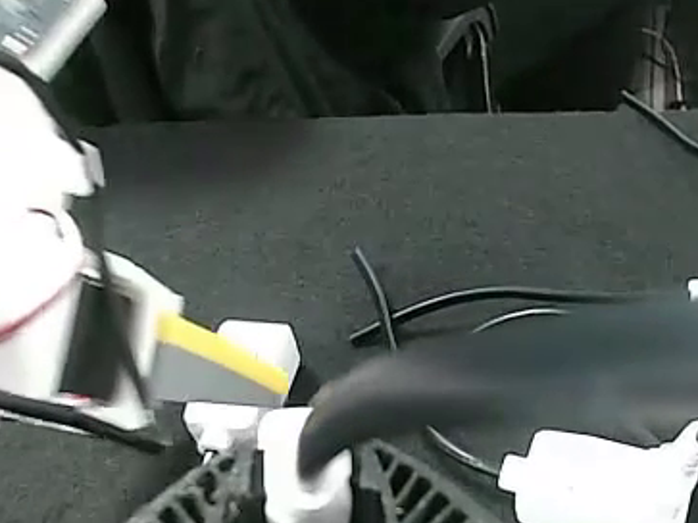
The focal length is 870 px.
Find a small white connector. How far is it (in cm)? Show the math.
Location: (306, 508)
Edges: (266, 496), (351, 488)
Apparent size = √((351 − 266)² + (496 − 488)²) = 85 px
Actual size ≈ 1.1 cm
Distance from the camera = focal length × actual size ÷ apparent size = 870 × 1.1 ÷ 85 = 11.3 cm
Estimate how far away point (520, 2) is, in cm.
73.0
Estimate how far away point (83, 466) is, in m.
0.319
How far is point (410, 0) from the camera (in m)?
0.504
